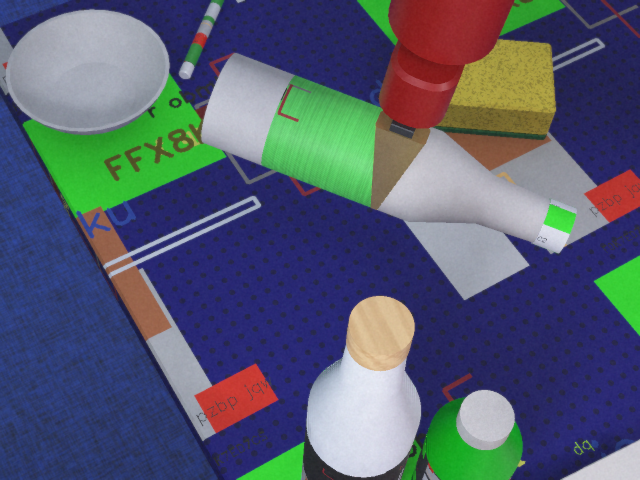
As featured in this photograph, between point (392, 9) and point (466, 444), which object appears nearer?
point (392, 9)

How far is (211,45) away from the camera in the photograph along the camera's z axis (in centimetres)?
86.0

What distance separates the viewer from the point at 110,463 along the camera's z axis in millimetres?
1479

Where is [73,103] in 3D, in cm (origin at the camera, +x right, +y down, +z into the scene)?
(-19.5, -10.8, 81.5)

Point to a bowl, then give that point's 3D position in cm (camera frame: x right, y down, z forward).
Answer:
[87,71], at (-18.9, -13.7, 83.3)

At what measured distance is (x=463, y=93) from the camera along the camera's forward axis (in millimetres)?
796

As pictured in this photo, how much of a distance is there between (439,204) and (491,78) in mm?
225

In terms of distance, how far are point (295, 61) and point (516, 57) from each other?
7.11 inches

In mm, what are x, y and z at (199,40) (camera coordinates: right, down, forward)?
(-100, -165, 849)

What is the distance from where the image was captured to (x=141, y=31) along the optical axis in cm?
82.5

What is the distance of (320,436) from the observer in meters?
0.531

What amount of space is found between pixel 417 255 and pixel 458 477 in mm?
218

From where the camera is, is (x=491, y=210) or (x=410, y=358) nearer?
(x=491, y=210)

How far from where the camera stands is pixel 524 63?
2.677 feet

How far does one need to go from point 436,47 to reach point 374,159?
0.284 ft

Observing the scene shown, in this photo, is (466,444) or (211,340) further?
(211,340)

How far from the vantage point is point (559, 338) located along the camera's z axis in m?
0.727

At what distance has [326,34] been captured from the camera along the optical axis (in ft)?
2.864
